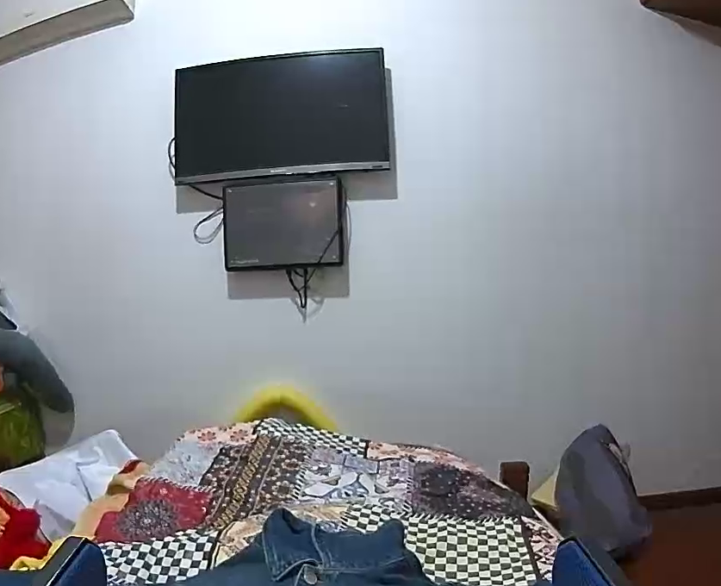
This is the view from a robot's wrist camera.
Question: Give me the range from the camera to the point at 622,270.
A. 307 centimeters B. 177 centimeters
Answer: B. 177 centimeters

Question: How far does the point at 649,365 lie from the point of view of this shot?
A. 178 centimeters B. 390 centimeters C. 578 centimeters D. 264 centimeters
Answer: A. 178 centimeters

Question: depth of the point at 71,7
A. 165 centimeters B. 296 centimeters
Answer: A. 165 centimeters

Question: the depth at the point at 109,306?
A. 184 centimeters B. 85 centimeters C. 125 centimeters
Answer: A. 184 centimeters

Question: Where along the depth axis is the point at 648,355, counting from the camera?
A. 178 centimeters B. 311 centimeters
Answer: A. 178 centimeters

